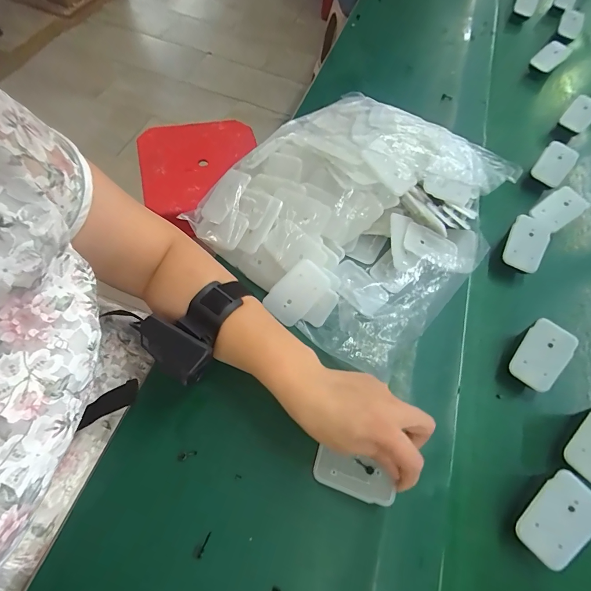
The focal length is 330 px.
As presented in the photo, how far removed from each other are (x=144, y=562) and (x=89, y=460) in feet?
0.313

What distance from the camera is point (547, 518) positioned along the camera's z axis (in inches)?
10.57

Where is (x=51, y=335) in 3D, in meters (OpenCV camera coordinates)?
(-0.157, 0.026, 0.214)

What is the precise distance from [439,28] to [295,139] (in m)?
0.463

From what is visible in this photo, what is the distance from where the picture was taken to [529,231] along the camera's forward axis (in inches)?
15.75

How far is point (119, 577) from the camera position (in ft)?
0.860

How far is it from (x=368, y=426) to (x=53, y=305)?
0.766 feet

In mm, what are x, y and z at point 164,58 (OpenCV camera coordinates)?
(-622, -1124, 1582)

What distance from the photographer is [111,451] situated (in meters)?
0.312

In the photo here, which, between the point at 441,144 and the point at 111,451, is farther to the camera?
the point at 441,144

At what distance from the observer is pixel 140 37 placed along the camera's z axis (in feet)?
5.227

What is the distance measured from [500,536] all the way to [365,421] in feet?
0.578

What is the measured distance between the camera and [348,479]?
284 millimetres

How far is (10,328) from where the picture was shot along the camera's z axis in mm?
193

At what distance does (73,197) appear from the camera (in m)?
0.228

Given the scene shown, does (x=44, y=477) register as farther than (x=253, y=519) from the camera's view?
No

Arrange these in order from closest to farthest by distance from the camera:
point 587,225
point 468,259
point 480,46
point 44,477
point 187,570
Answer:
1. point 44,477
2. point 187,570
3. point 468,259
4. point 587,225
5. point 480,46

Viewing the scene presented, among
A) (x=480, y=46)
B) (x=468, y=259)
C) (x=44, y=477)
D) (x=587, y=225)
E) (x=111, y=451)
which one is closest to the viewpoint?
(x=44, y=477)

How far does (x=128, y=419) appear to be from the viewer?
32.4cm

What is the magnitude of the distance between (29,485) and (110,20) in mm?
2052

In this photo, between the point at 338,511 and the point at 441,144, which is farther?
the point at 441,144

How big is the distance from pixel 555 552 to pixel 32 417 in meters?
0.391

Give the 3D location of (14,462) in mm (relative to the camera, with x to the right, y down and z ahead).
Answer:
(-165, 98, 195)
